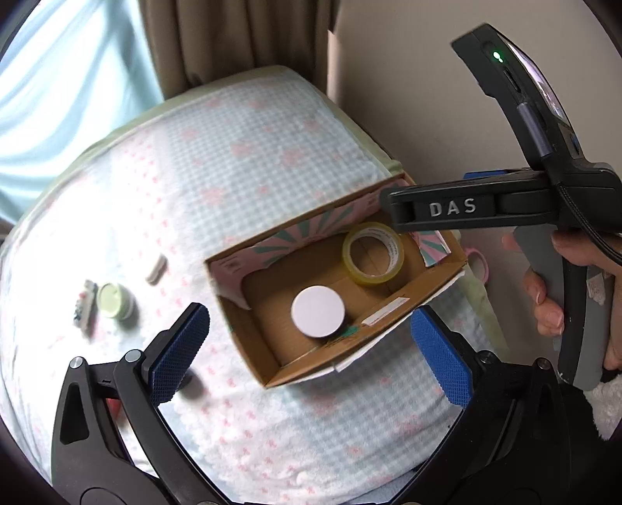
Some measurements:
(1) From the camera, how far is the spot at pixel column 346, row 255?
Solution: In camera coordinates, the spot at pixel column 346, row 255 has a depth of 34.8 cm.
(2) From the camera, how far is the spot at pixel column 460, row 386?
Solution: In camera coordinates, the spot at pixel column 460, row 386 has a depth of 6.1 cm.
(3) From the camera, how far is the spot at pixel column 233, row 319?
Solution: In camera coordinates, the spot at pixel column 233, row 319 has a depth of 26.7 cm.
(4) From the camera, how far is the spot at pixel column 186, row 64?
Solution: In camera coordinates, the spot at pixel column 186, row 64 has a depth of 50.3 cm.
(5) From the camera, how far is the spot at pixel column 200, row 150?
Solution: In camera coordinates, the spot at pixel column 200, row 150 has a depth of 46.1 cm.
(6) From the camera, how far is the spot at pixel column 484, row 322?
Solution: In camera coordinates, the spot at pixel column 484, row 322 has a depth of 35.7 cm.
